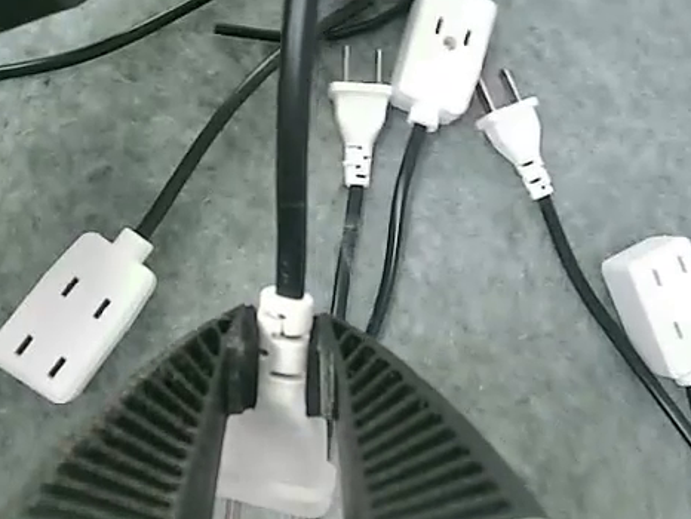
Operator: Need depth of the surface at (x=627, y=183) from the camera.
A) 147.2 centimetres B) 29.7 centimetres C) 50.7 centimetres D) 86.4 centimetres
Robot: B)
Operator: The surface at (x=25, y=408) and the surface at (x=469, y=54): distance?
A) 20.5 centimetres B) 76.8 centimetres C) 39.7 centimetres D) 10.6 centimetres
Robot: A)
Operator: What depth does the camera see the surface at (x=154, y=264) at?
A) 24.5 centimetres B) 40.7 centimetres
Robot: A)
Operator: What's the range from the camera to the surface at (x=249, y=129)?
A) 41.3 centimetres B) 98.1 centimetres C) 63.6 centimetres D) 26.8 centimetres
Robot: D)
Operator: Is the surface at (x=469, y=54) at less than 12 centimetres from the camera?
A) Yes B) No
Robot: B)
